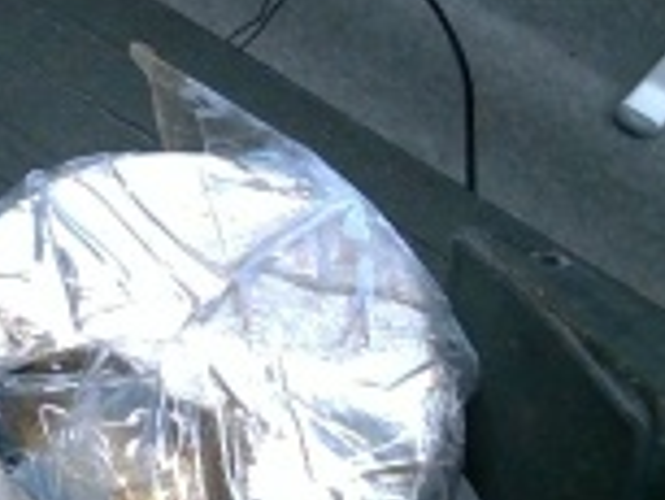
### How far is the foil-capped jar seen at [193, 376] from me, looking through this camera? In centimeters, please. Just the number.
8.0

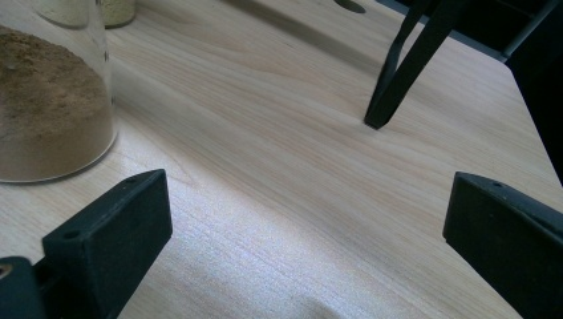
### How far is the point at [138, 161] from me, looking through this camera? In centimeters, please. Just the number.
13.6

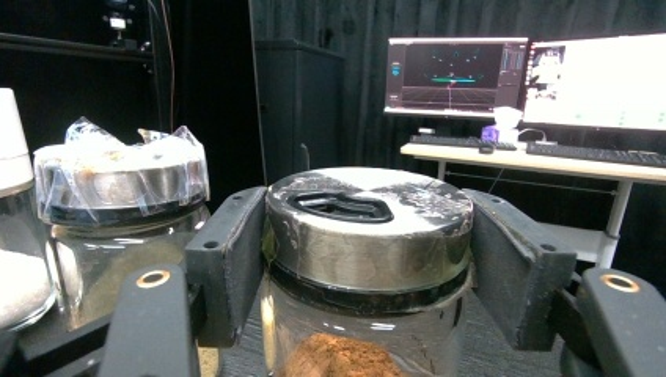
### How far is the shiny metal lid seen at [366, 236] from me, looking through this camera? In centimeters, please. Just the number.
6.8

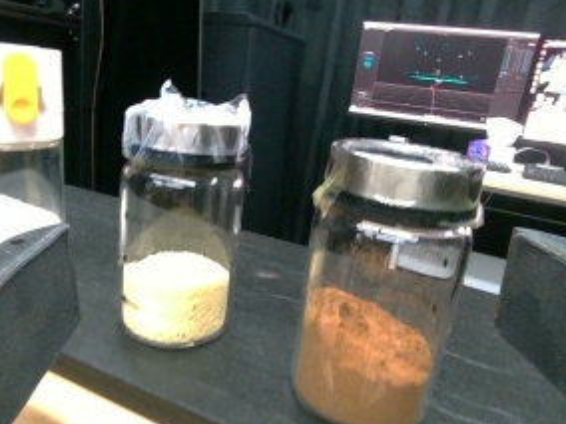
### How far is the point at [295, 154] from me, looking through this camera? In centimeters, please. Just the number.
219.5

